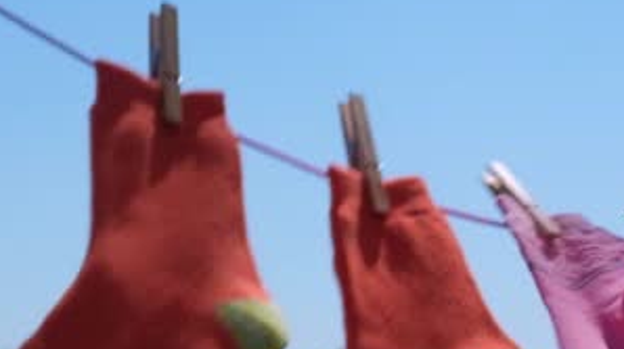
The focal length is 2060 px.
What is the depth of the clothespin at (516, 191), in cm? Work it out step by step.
Opposite edges: (486, 165), (556, 235)
Physical size ≈ 15.4 cm
Apparent size = √((556 - 486)² + (235 - 165)²) = 99 px
Distance from the camera = focal length · physical size / apparent size = 2060 · 15.4 / 99 = 320.4 cm
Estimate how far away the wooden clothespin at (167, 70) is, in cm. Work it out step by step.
Opposite edges: (163, 1), (168, 123)
Physical size ≈ 16.7 cm
Apparent size = √((168 - 163)² + (123 - 1)²) = 122 px
Distance from the camera = focal length · physical size / apparent size = 2060 · 16.7 / 122 = 282.0 cm
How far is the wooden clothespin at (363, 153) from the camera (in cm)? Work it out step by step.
Opposite edges: (349, 94), (376, 212)
Physical size ≈ 17.3 cm
Apparent size = √((376 - 349)² + (212 - 94)²) = 121 px
Distance from the camera = focal length · physical size / apparent size = 2060 · 17.3 / 121 = 294.5 cm
